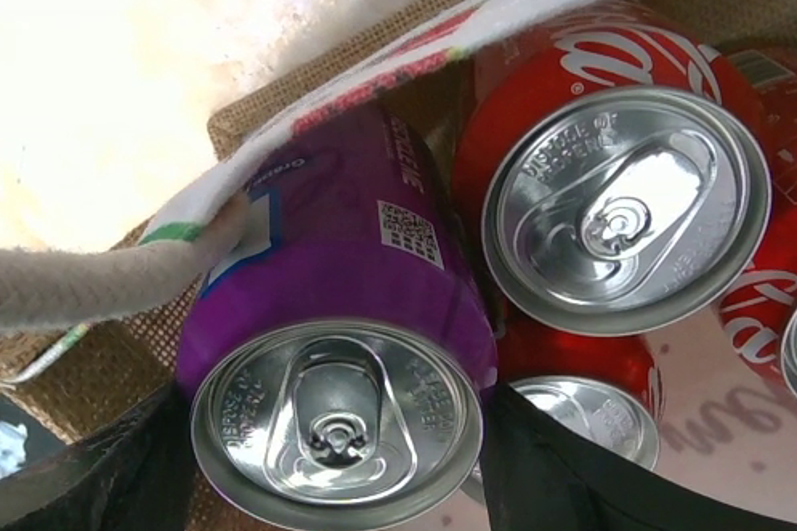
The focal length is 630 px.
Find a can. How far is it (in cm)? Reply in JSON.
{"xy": [610, 180], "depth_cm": 11.8}
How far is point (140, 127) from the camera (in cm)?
25.1
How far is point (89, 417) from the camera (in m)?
0.136
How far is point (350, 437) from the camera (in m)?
0.113
